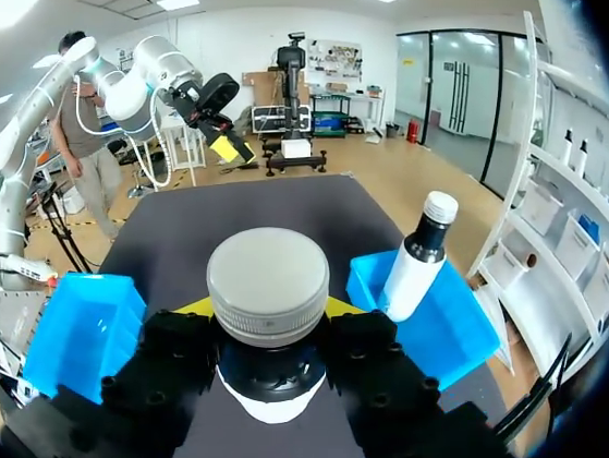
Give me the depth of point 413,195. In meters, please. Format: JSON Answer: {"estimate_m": 2.222}
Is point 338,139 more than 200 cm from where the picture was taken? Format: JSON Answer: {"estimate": true}
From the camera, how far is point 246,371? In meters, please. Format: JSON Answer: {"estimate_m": 0.081}
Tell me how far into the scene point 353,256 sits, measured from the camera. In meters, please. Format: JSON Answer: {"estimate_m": 0.443}
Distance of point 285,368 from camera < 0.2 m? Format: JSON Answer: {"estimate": true}
